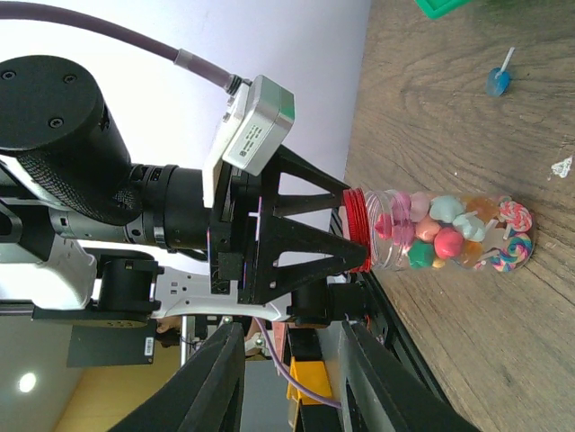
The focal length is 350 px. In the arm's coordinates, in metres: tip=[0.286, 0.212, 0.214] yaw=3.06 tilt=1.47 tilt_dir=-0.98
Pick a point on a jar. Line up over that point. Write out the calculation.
Jar: pixel (420, 229)
Going straight down, the gripper lands: right of the image
Error right in the image ≈ -0.118 m
Error up in the image ≈ 0.094 m
Image right, in the arm's axes = (cos(yaw), sin(yaw)) = (cos(3.06), sin(3.06)) = (-0.997, 0.082)
Image up, in the arm's axes = (-sin(yaw), cos(yaw)) = (-0.082, -0.997)
Move = error right · image right + error up · image up = -0.118 · (-0.997, 0.082) + 0.094 · (-0.082, -0.997) = (0.110, -0.103) m
Goal = tip + move = (0.286, 0.212) + (0.110, -0.103) = (0.396, 0.109) m
Length of the move = √(0.110² + (-0.103)²) = 0.151 m
Lined up already (within 0.02 m)? 0.151 ≥ 0.02, so no
